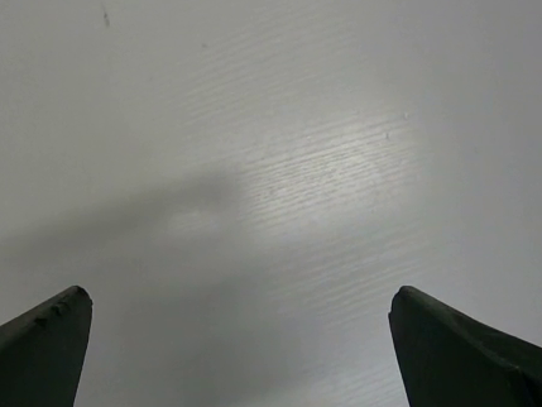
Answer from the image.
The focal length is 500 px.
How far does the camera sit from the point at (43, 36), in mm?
around 272 mm
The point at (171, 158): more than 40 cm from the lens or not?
no
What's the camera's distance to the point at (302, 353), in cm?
around 28.7 cm
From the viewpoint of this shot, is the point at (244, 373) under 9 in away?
no
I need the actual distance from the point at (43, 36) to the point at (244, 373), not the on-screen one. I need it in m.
around 0.222 m
